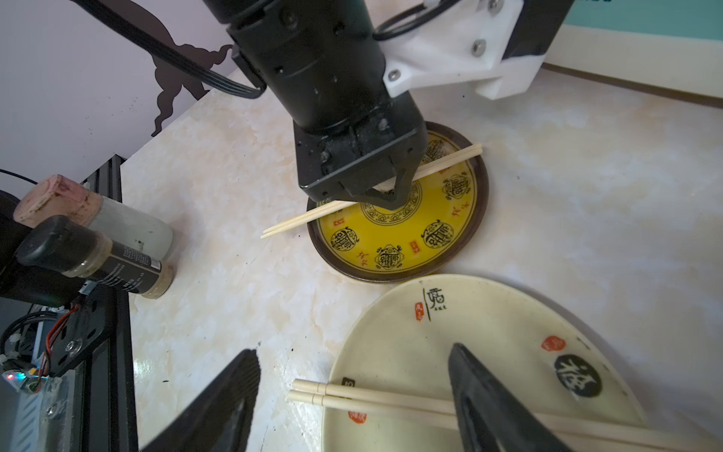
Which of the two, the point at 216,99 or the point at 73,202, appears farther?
the point at 216,99

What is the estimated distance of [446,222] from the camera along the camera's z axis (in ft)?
0.639

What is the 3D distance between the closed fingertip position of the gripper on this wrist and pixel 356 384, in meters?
0.079

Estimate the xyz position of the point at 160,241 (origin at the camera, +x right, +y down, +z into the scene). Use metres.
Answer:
(-0.224, 0.026, 0.296)

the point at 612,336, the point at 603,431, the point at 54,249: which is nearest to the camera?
the point at 603,431

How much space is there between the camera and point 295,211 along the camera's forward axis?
263 millimetres

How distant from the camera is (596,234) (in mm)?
160

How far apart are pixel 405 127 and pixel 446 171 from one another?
0.389ft

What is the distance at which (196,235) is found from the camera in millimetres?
301

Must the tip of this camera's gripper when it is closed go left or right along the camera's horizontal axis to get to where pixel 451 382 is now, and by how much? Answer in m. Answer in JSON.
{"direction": "right", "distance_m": 0.037}

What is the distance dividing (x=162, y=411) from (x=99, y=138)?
21.28 inches

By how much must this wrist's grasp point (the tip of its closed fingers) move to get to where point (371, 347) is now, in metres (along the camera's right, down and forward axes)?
(0.011, 0.028, 0.070)

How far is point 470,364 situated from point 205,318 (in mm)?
241

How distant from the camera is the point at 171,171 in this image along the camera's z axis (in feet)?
1.323

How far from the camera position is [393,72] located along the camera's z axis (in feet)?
0.397

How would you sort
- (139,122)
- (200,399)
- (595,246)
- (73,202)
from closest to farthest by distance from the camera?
(200,399) < (595,246) < (73,202) < (139,122)

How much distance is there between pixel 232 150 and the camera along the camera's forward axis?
0.367 m

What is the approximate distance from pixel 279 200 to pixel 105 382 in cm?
22.6

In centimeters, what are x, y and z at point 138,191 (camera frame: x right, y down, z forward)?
(-34.8, -4.0, 41.1)

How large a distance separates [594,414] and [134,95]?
0.732 metres

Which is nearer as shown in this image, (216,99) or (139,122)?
(216,99)

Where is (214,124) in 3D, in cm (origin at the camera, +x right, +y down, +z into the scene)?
(-23.4, -14.7, 42.9)

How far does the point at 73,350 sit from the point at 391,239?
0.341 meters

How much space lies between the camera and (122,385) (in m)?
0.231

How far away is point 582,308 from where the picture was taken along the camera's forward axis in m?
0.145

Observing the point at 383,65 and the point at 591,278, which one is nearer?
the point at 383,65

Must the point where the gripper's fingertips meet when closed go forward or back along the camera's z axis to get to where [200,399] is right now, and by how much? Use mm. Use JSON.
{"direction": "back", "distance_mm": 25}
